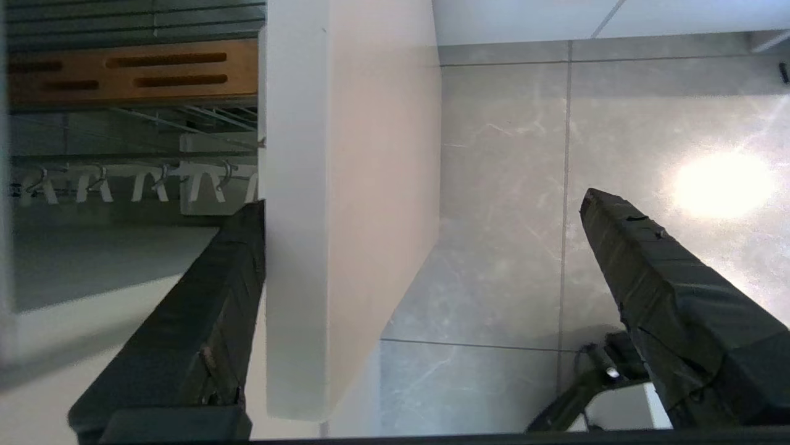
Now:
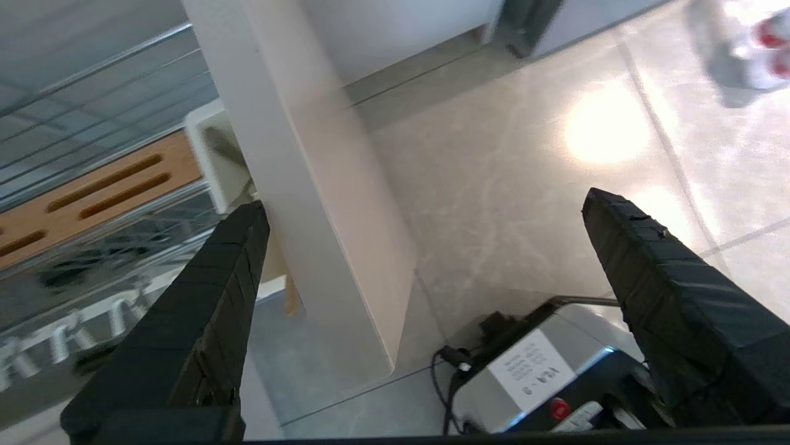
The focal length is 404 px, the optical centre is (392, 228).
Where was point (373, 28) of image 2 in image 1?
out of view
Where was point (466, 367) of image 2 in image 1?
[615, 374]
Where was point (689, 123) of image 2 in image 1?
out of view
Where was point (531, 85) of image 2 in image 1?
[784, 117]
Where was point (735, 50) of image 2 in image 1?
out of view
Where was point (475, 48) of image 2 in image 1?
[743, 53]
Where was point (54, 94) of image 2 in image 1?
out of view
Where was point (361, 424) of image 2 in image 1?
[443, 372]
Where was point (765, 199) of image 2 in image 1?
out of view
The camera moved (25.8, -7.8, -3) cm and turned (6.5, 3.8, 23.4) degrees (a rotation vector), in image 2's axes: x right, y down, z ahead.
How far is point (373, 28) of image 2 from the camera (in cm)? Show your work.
Same point in image 1: out of view, so can't triangulate
Depth ≈ 62.6 cm
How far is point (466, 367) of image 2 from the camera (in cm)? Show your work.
Same point in image 1: (615, 374)
Lens distortion: small
With the camera's turn undone = (615, 374) rotated by (-6.5, -3.8, -23.4) degrees = (637, 323)
Parallax in x = 637 − 466 = 171 px
Pixels from centre = 637 − 392 = 245 px
Depth = (focal length × move right − pixels from centre × move ahead) ÷ parallax = (404 × 25.8 − 245 × (-3)) ÷ 171 = (10423.2 − (-735)) ÷ 171 = 11158.2 ÷ 171 = 65.3 cm
